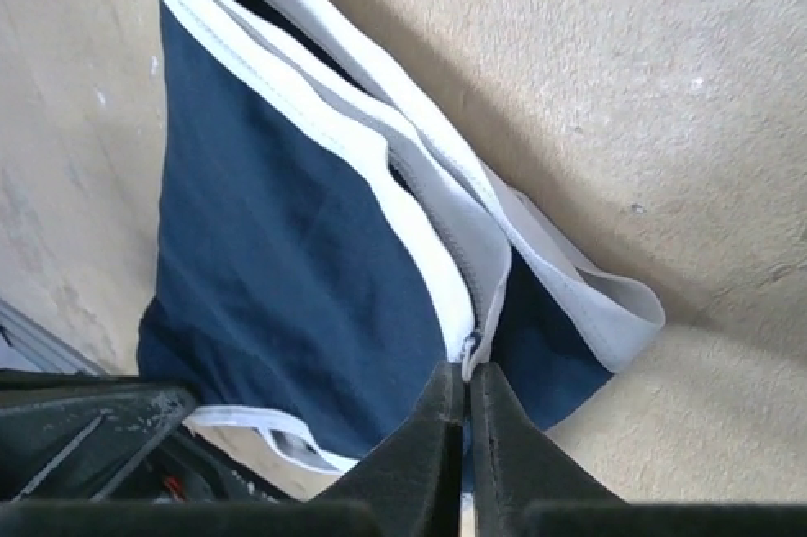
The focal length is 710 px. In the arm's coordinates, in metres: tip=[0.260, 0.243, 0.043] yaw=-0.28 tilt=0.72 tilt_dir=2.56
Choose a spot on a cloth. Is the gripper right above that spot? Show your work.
Cloth: at (364, 262)
Going straight down, the gripper lands at: (520, 331)
Offset right in the picture ~ -0.054 m
Offset up in the picture ~ -0.008 m (measured parallel to the ground, though from here the point appears above the landing spot)
Picture right, in the arm's axes = (cos(yaw), sin(yaw)) = (cos(-0.28), sin(-0.28)) = (0.961, -0.276)
Picture up, in the arm's axes = (-sin(yaw), cos(yaw)) = (0.276, 0.961)
Move = offset right * picture right + offset up * picture up = -0.054 * (0.961, -0.276) + (-0.008) * (0.276, 0.961) = (-0.054, 0.007) m
New position = tip + move = (0.260, 0.243) + (-0.054, 0.007) = (0.206, 0.250) m
Distance to move = sqrt((-0.054)**2 + 0.007**2) = 0.054 m
Lined up (within 0.02 m)? 0.054 >= 0.02, so no
